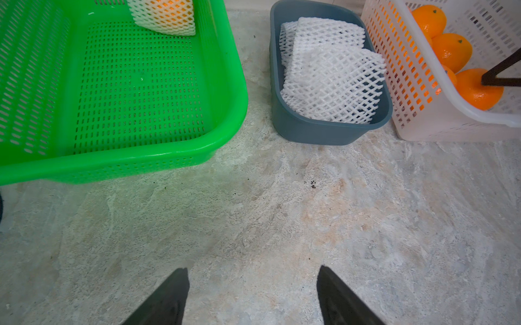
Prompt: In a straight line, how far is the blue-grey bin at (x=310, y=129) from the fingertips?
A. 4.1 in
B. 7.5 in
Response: B

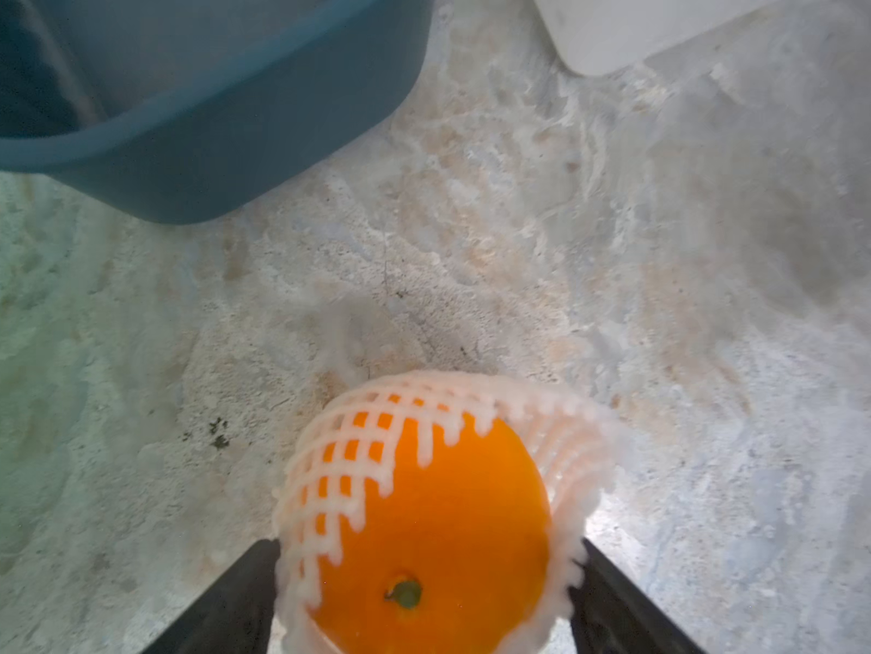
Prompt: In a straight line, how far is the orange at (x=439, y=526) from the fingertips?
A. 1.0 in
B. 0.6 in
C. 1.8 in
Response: B

